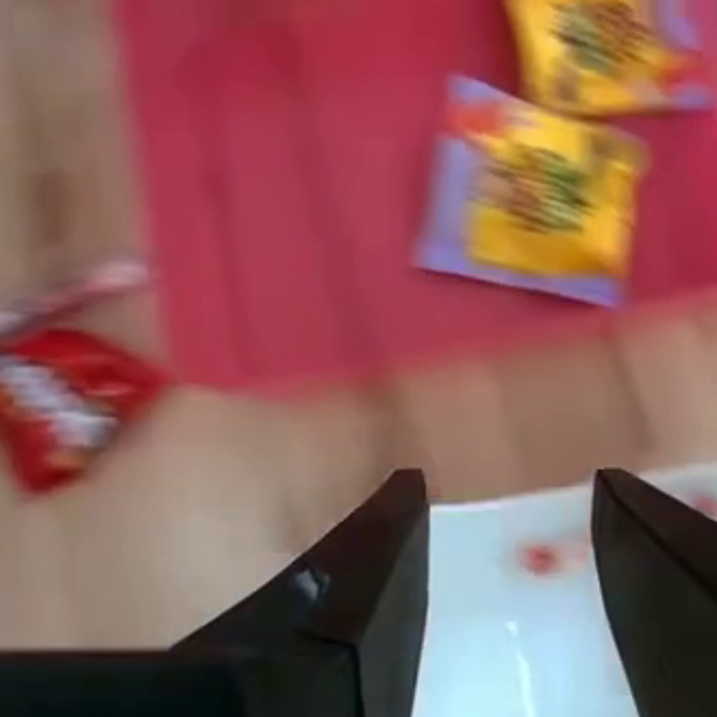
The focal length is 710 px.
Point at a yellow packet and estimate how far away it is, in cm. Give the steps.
Pixel: (548, 229)
Edge pixels: (539, 275), (566, 118)
Span in the image = √((566 - 539)² + (275 - 118)²) = 159 px
Real span ≈ 6.8 cm
Depth = focal length · real span / span in the image = 710 · 6.8 / 159 = 30.4 cm
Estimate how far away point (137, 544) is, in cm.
26.8
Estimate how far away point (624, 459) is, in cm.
29.0
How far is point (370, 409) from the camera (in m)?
0.28
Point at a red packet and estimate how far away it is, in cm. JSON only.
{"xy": [57, 390], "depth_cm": 25.6}
